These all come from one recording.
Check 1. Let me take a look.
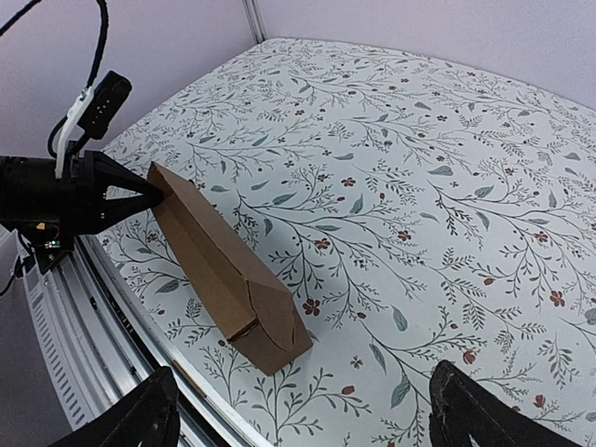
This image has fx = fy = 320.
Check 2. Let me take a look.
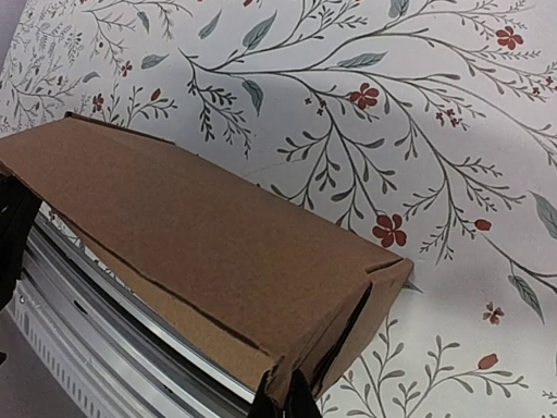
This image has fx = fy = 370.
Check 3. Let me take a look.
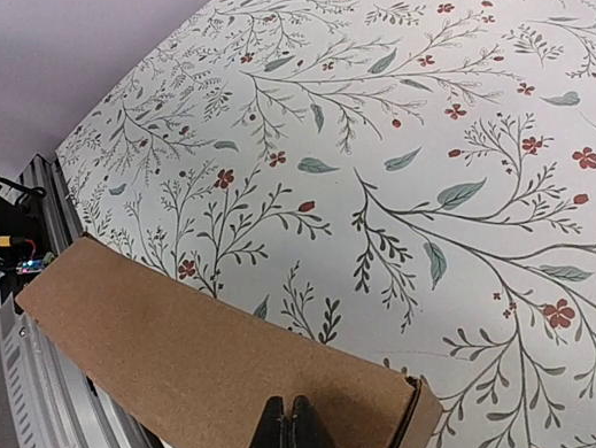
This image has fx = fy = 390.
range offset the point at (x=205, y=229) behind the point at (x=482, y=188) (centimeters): 7.4
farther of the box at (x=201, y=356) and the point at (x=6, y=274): point at (x=6, y=274)
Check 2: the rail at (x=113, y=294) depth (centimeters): 29.4
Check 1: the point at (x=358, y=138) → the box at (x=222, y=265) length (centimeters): 30.6
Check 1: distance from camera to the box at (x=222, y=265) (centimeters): 21.6
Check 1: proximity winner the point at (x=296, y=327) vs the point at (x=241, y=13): point at (x=296, y=327)
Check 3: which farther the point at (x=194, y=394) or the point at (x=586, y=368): point at (x=586, y=368)
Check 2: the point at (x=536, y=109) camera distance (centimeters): 15.0
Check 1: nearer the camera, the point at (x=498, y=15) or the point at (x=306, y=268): point at (x=306, y=268)
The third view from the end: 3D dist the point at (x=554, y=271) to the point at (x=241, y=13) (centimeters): 96.8
